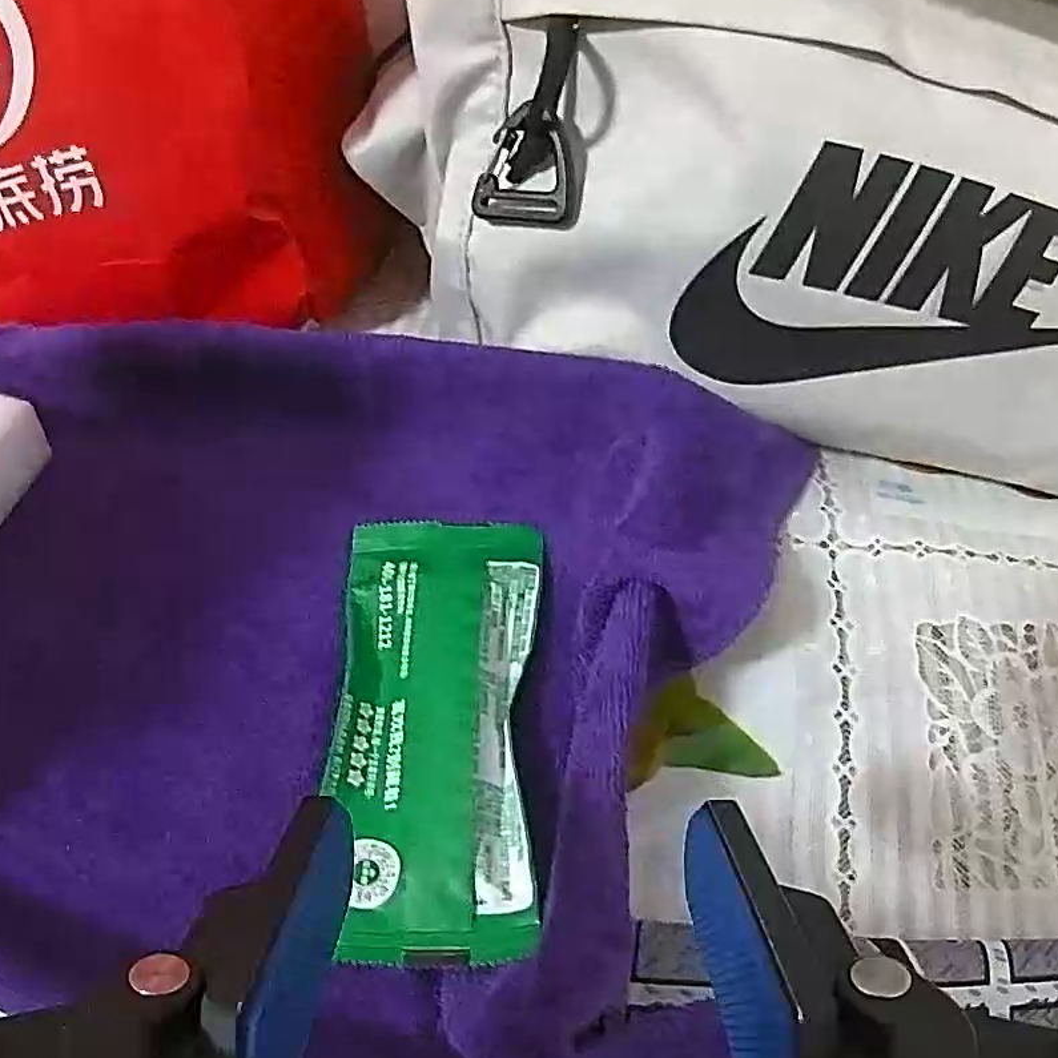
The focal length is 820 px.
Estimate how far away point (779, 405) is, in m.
0.228
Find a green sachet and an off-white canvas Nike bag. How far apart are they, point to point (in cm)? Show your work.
Green sachet: pixel (438, 600), depth: about 21.9 cm
Off-white canvas Nike bag: pixel (852, 151), depth: about 17.9 cm
Offset across the image: about 16.1 cm
Depth offset = 21.9 - 17.9 = 4.0 cm
Straight-line distance = sqrt(offset across the image^2 + depth offset^2) = sqrt(16.1^2 + 4.0^2) = 16.6 cm
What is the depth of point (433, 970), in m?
0.163
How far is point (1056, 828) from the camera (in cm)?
17.6
